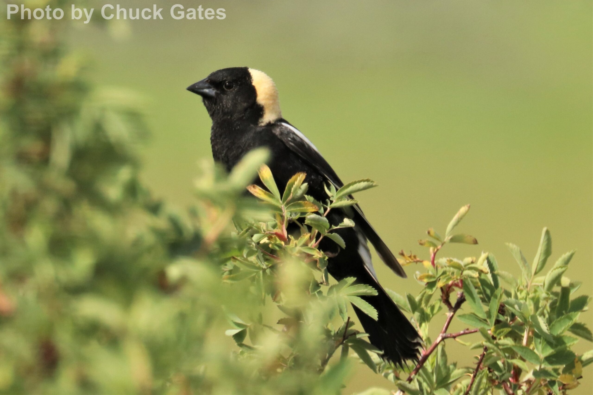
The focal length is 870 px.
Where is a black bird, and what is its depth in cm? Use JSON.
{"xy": [289, 157], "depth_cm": 38.9}
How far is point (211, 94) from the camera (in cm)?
41.3
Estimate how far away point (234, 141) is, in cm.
39.0
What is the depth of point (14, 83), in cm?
17.8
